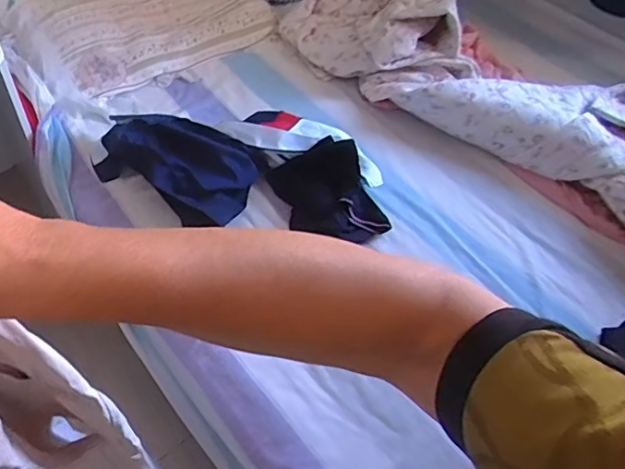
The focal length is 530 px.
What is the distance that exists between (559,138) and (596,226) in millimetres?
201

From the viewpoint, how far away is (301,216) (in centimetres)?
113.6

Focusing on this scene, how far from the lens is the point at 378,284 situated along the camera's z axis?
0.288m

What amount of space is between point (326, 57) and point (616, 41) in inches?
26.24

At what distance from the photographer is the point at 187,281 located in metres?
0.247

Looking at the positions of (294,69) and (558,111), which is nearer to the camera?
(558,111)

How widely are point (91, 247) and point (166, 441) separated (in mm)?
1081

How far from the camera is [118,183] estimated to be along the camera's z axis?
1.168 m

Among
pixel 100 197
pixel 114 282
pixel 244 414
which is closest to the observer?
pixel 114 282

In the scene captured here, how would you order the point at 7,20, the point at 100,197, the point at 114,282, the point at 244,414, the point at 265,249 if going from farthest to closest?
the point at 7,20 > the point at 100,197 > the point at 244,414 > the point at 265,249 > the point at 114,282

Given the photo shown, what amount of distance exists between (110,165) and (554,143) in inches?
37.82

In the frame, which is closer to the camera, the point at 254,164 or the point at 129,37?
the point at 254,164

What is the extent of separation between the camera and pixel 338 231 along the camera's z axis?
1155 mm

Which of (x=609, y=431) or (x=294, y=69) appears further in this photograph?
(x=294, y=69)

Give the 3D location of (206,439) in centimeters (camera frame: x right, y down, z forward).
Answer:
(-23.0, 43.5, 112.7)

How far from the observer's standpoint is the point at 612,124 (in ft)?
3.869

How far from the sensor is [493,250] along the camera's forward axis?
1.203 m

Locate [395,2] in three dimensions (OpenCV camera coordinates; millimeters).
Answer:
(201, -584, 1366)

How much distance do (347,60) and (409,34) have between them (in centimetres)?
16.6

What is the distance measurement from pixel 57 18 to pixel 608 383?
4.964ft

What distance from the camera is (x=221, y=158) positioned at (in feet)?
3.773

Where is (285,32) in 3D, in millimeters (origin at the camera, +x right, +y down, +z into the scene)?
(-80, -565, 1477)

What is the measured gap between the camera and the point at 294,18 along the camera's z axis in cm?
146.3
